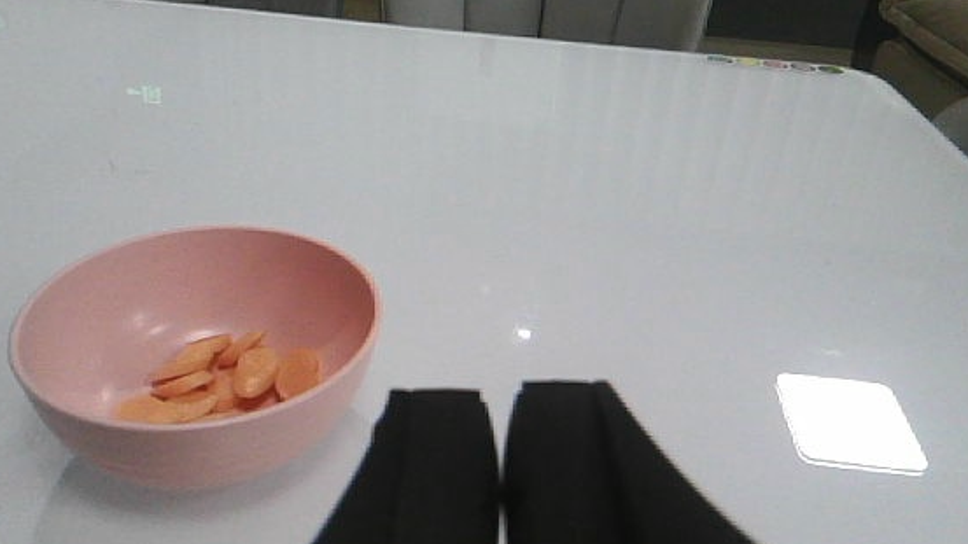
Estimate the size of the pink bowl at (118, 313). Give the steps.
Physical size ≈ 12.2 cm
Edges: (11, 358), (368, 358)
Size in pixels = 368 - 11 = 357 px
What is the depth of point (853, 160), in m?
0.684
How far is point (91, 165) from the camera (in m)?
0.568
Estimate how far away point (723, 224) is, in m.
0.568
